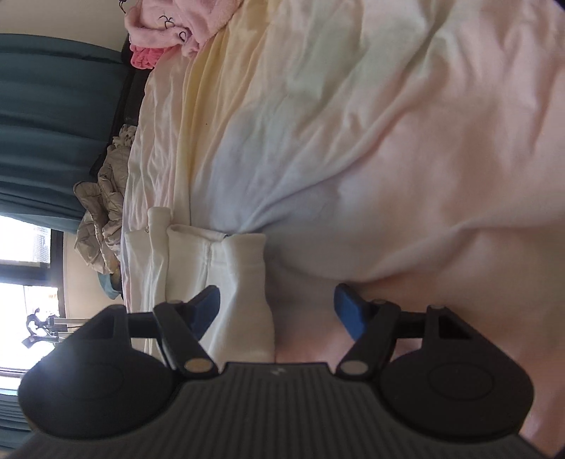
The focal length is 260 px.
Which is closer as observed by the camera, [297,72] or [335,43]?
[335,43]

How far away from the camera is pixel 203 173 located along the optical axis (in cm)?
30.7

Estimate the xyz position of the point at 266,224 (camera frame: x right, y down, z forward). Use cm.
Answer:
(-0.8, -0.3, 21.2)

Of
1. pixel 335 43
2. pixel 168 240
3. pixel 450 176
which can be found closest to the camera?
pixel 450 176

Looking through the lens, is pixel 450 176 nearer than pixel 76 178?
Yes

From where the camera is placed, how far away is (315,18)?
0.583 ft

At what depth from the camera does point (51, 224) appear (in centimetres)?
109.4

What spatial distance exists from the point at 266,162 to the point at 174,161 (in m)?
0.22

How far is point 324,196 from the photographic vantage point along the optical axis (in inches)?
6.79

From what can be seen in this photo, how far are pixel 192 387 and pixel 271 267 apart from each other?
0.15m

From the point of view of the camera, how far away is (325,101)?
0.18 m

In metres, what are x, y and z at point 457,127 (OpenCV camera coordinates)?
(0.092, -0.051, 0.104)

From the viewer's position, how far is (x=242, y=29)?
10.30 inches

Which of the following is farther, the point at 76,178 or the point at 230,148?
the point at 76,178

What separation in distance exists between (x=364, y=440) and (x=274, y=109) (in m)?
0.24

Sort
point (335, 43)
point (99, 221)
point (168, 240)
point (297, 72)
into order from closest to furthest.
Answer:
point (335, 43)
point (297, 72)
point (168, 240)
point (99, 221)

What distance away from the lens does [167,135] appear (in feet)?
1.35

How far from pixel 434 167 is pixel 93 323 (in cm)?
16.3

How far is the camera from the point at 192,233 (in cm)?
31.0

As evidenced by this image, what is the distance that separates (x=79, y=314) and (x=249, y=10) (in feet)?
5.99

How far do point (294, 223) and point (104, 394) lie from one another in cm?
16.4

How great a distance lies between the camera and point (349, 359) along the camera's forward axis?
0.196 ft

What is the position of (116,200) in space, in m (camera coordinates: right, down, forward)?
(-0.702, -0.118, 1.001)
